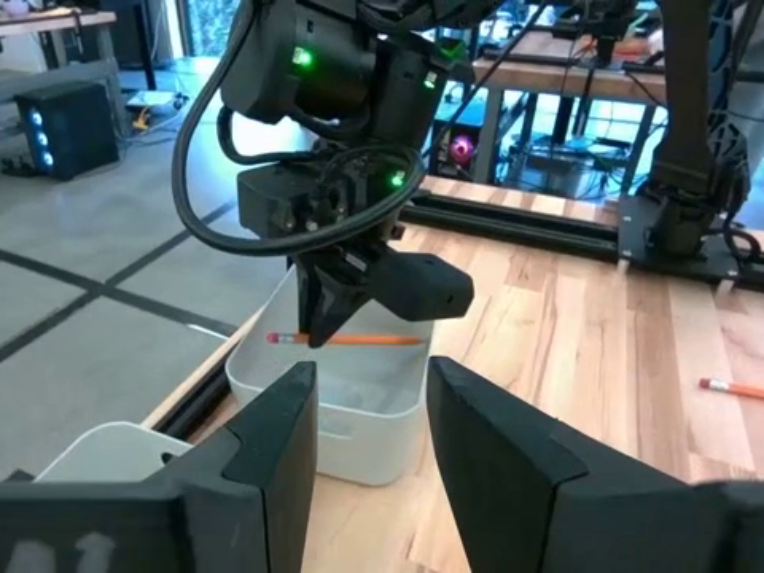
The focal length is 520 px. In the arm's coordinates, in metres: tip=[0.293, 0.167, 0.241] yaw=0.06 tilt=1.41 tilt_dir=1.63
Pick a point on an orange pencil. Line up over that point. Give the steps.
Orange pencil: at (355, 338)
Going straight down, the gripper lands: below the image
Offset right in the image ≈ 0.014 m
Offset up in the image ≈ 0.237 m
Image right, in the arm's axes = (cos(yaw), sin(yaw)) = (cos(0.06), sin(0.06)) = (0.998, 0.060)
Image up, in the arm's axes = (-sin(yaw), cos(yaw)) = (-0.060, 0.998)
Move = offset right × image right + offset up × image up = 0.014 × (0.998, 0.060) + 0.237 × (-0.060, 0.998) = (0.000, 0.237) m
Goal = tip + move = (0.293, 0.167) + (0.000, 0.237) = (0.293, 0.404) m
Distance to move = √(0.000² + 0.237²) = 0.237 m
Already lined up (within 0.02 m)? 0.237 ≥ 0.02, so no
